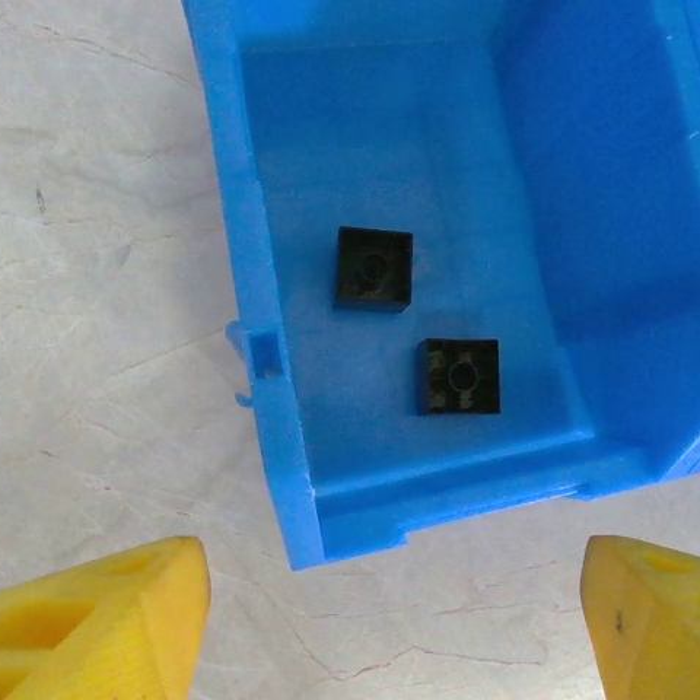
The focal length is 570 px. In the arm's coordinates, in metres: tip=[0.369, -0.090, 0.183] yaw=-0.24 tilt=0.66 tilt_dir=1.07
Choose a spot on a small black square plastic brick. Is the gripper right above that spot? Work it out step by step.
Small black square plastic brick: pixel (374, 258)
Going straight down, the gripper lands at: (330, 510)
Offset right in the picture ≈ 0.020 m
Offset up in the picture ≈ 0.102 m
Picture right, in the arm's axes = (cos(yaw), sin(yaw)) = (cos(-0.24), sin(-0.24)) = (0.971, -0.238)
Picture up, in the arm's axes = (-sin(yaw), cos(yaw)) = (0.238, 0.971)
Move = offset right × picture right + offset up × picture up = 0.020 × (0.971, -0.238) + 0.102 × (0.238, 0.971) = (0.044, 0.094) m
New position = tip + move = (0.369, -0.090) + (0.044, 0.094) = (0.413, 0.004) m
Length of the move = √(0.044² + 0.094²) = 0.104 m
Lined up (within 0.02 m)? 0.104 ≥ 0.02, so no
